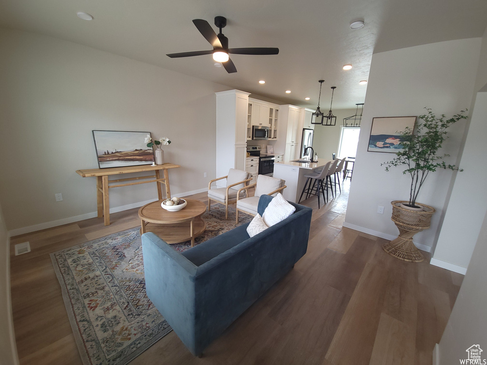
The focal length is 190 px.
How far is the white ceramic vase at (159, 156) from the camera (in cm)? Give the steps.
Endpoints: (159, 148), (159, 165)
True size ≈ 31.2 cm
Apparent size = 165 − 148 = 17 px
Depth = focal length × true size / apparent size = 190 × 31.2 / 17 = 348.7 cm
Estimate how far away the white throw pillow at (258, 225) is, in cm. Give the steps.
Endpoints: (246, 231), (263, 220)
True size ≈ 19.9 cm
Apparent size = √((263 − 246)² + (231 − 220)²) = 20 px
Depth = focal length × true size / apparent size = 190 × 19.9 / 20 = 189.0 cm
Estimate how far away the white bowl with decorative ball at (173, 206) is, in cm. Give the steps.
Endpoints: (161, 206), (187, 203)
True size ≈ 34.1 cm
Apparent size = √((187 − 161)² + (206 − 203)²) = 26 px
Depth = focal length × true size / apparent size = 190 × 34.1 / 26 = 249.2 cm
